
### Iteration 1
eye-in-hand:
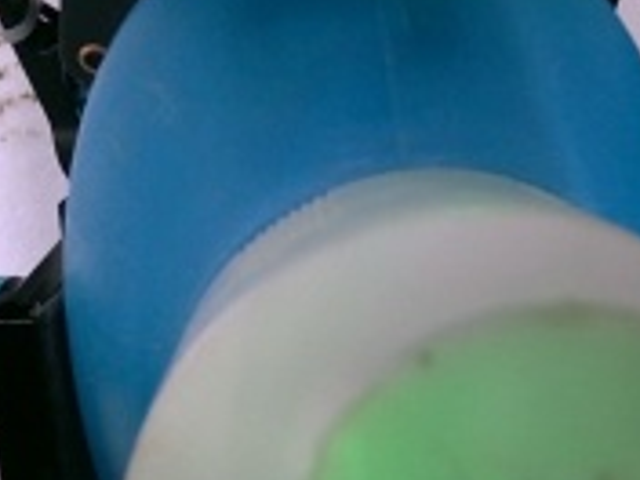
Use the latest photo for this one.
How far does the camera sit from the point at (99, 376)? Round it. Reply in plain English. About 8cm from the camera.
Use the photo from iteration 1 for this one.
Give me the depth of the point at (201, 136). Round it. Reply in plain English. Roughly 8cm.

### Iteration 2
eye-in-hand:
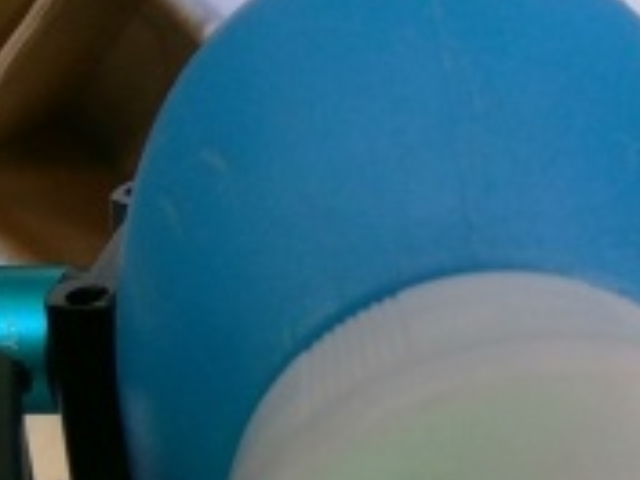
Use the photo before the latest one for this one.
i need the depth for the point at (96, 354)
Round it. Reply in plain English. About 8cm from the camera.
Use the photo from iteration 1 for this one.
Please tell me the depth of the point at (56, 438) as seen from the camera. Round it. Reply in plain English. Maybe 8cm.
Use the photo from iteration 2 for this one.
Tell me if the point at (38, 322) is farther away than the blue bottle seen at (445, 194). Yep
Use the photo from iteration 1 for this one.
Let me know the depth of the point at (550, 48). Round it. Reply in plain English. I'd estimate 8cm.
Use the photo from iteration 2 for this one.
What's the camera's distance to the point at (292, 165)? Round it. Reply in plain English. Maybe 8cm.
